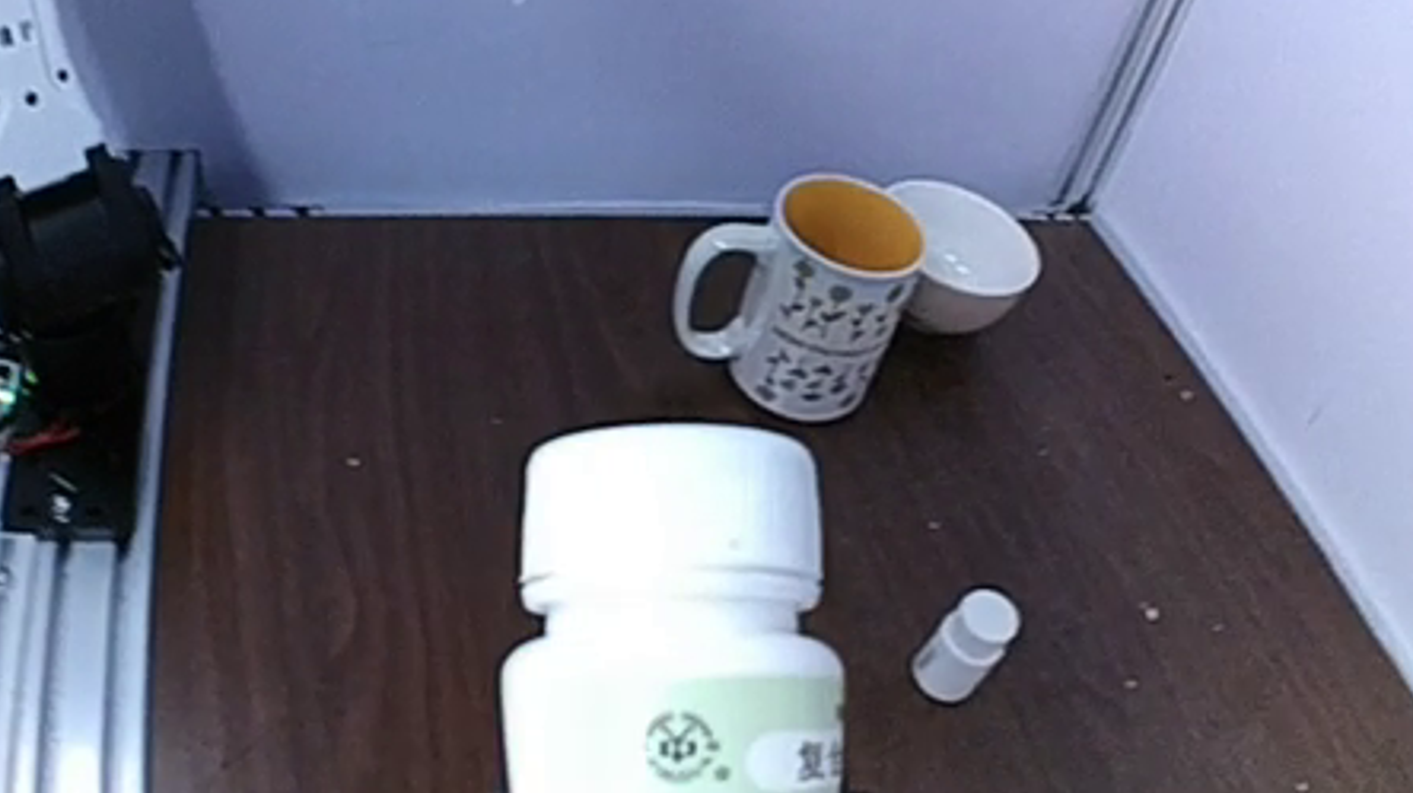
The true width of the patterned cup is 11.6 centimetres.
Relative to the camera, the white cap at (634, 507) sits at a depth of 8.1 centimetres.
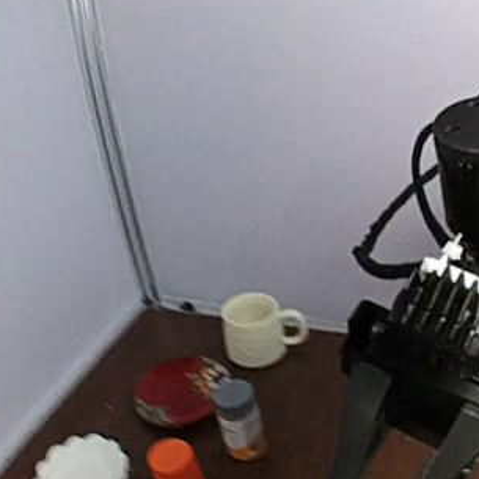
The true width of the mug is 13.4 centimetres.
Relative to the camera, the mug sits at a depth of 87.4 centimetres.
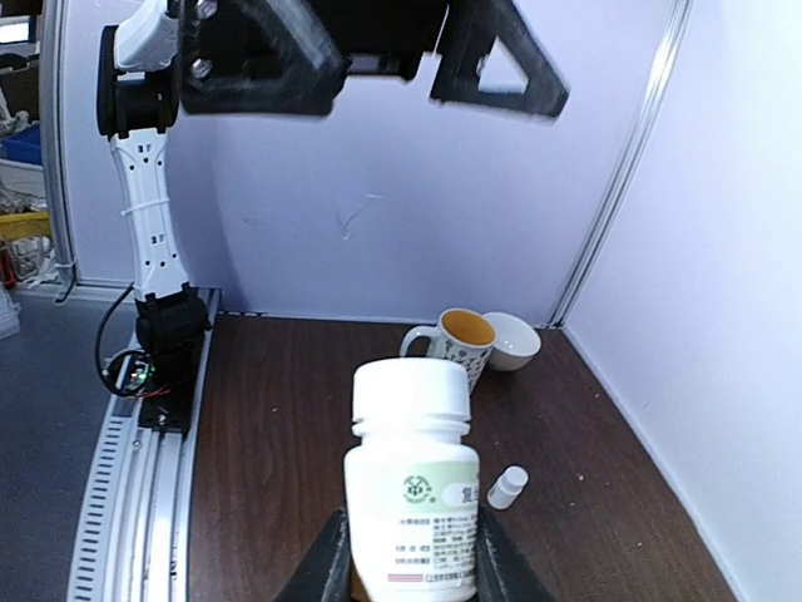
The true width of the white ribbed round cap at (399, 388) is 1.2 centimetres.
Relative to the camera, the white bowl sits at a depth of 72.3 centimetres.
